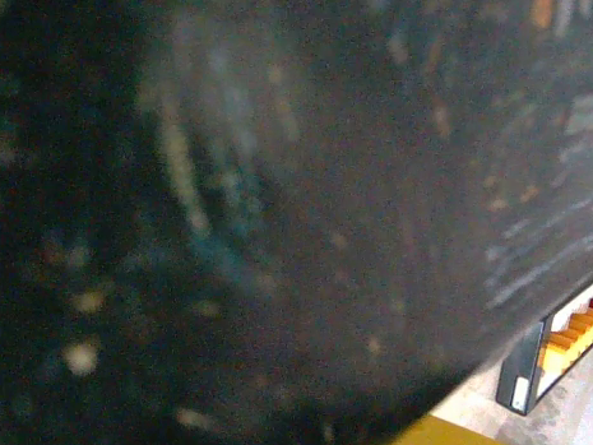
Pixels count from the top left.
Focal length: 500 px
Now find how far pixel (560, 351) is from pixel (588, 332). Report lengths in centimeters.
4.1 centimeters
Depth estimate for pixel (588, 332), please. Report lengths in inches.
12.5 inches
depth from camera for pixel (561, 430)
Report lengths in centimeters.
45.1 centimeters
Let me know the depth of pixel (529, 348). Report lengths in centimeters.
28.4 centimeters
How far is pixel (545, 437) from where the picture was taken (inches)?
16.4 inches
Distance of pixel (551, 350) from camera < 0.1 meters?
nope
